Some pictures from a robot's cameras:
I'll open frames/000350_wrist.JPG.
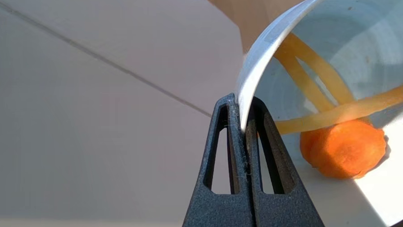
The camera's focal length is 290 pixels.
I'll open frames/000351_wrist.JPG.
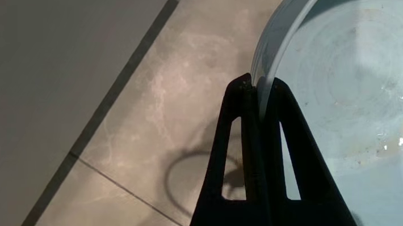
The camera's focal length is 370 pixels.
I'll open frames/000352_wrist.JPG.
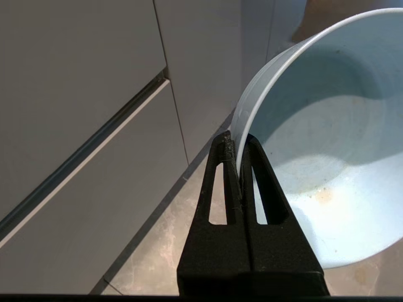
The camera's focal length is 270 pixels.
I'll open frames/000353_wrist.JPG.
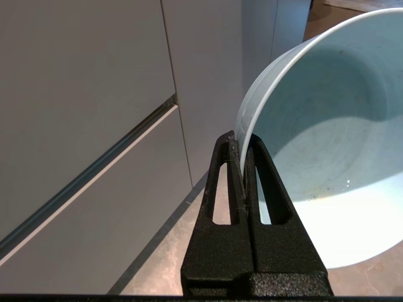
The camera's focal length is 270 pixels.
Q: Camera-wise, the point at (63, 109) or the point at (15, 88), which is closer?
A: point at (15, 88)
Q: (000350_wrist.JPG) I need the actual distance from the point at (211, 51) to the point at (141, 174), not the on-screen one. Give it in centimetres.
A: 36.6
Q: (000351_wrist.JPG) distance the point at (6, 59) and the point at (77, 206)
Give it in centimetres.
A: 39.6
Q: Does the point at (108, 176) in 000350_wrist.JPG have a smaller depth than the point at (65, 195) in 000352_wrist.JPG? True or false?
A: True.
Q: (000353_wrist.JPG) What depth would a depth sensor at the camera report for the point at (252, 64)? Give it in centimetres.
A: 80.4
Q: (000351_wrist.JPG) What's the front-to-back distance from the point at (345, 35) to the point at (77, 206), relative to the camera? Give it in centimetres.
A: 51.8
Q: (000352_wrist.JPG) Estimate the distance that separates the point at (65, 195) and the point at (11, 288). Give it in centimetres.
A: 14.9
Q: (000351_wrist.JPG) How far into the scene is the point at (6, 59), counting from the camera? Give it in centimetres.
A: 35.6
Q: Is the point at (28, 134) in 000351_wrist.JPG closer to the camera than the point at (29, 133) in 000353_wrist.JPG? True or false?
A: False.
